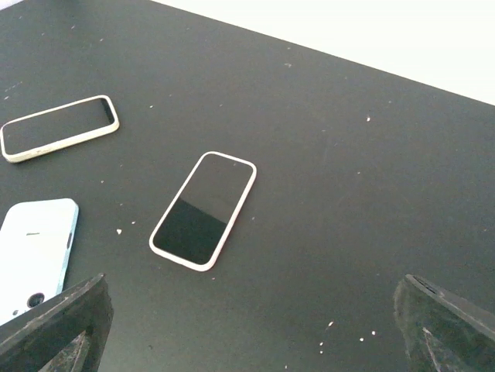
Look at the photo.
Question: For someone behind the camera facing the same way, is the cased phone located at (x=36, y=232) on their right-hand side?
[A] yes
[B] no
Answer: B

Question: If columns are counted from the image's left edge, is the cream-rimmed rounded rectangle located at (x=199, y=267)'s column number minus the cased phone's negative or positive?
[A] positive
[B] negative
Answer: A

